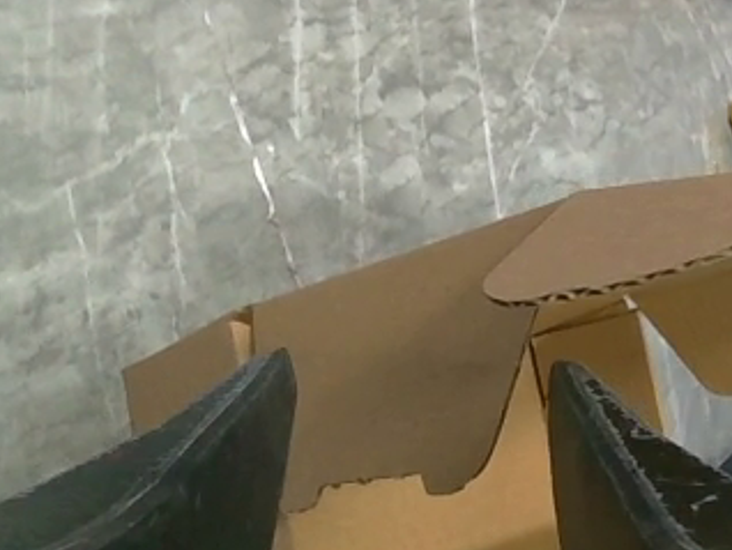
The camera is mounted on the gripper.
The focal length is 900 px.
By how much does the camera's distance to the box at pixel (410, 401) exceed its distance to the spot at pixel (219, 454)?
6.2 cm
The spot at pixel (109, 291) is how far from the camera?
24.5 cm
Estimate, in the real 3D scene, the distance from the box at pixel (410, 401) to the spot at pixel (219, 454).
6.8 cm
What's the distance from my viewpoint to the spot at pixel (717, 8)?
66.0 cm
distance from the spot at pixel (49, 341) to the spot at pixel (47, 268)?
1.9 cm
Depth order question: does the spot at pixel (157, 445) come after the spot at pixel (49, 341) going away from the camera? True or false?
False
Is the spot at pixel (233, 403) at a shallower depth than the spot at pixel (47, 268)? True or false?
True
